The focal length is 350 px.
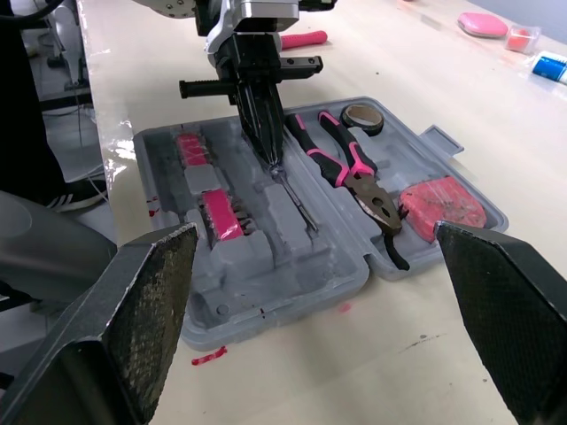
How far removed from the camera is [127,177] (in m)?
0.285

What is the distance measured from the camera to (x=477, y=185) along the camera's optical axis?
0.304m

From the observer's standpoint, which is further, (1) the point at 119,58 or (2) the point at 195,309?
(1) the point at 119,58

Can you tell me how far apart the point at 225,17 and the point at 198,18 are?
0.054 meters

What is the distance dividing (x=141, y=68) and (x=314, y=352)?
1.279 feet

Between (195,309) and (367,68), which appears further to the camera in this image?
(367,68)

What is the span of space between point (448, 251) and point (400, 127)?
26.3cm

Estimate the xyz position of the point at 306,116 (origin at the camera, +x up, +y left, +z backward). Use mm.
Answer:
(92, -20, -337)

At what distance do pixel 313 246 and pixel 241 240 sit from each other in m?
0.048

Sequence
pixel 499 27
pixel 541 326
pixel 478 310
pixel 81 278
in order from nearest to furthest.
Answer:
pixel 541 326
pixel 478 310
pixel 81 278
pixel 499 27

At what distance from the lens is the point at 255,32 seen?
0.259 meters

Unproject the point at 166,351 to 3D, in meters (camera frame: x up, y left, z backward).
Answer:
(-0.031, 0.026, -0.076)

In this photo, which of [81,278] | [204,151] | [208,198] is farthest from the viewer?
[81,278]

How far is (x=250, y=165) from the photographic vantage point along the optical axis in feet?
0.957

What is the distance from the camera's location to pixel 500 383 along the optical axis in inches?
2.89

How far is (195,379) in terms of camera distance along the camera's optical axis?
18.6 cm

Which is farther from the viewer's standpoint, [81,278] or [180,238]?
[81,278]

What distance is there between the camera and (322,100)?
38.3 cm

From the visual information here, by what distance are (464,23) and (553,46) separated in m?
0.151

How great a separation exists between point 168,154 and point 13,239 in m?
0.184

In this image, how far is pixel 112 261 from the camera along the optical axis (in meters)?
0.069

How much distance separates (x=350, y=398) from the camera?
0.185 metres

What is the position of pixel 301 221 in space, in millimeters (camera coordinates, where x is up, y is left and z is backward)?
(-7, -11, -246)
